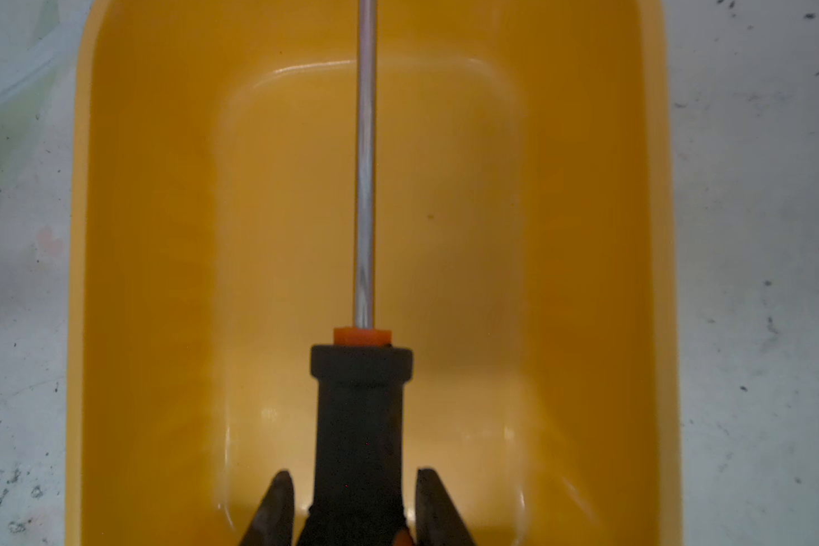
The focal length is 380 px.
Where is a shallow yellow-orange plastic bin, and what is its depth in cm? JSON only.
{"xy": [525, 213], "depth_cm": 15.6}
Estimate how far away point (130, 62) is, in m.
0.127
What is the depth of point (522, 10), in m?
0.127
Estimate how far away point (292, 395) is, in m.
0.166
